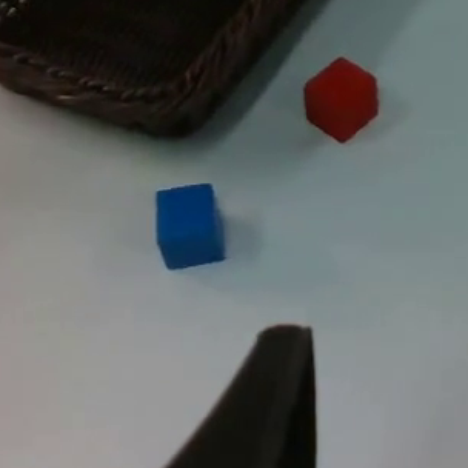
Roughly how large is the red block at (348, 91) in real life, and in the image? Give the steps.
Real span: about 4.1 cm
Edge pixels: (315, 125), (367, 73)
Span in pixels = sqrt((367 - 315)^2 + (125 - 73)^2) = 74 px
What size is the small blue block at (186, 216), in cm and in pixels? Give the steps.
Real span: about 3.9 cm
Edge pixels: (181, 186), (195, 265)
Span in pixels = sqrt((195 - 181)^2 + (265 - 186)^2) = 80 px
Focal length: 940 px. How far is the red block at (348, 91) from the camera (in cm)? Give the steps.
Depth = focal length * real span / span in pixels = 940 * 4.1 / 74 = 52.1 cm
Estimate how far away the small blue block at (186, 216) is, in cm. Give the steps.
Depth = focal length * real span / span in pixels = 940 * 3.9 / 80 = 45.8 cm
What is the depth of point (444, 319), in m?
0.440
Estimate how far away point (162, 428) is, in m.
0.411
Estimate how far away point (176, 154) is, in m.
0.513
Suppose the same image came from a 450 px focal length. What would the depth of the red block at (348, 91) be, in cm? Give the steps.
Depth = focal length * real span / span in pixels = 450 * 4.1 / 74 = 24.9 cm
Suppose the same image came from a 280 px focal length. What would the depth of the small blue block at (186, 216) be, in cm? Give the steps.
Depth = focal length * real span / span in pixels = 280 * 3.9 / 80 = 13.7 cm
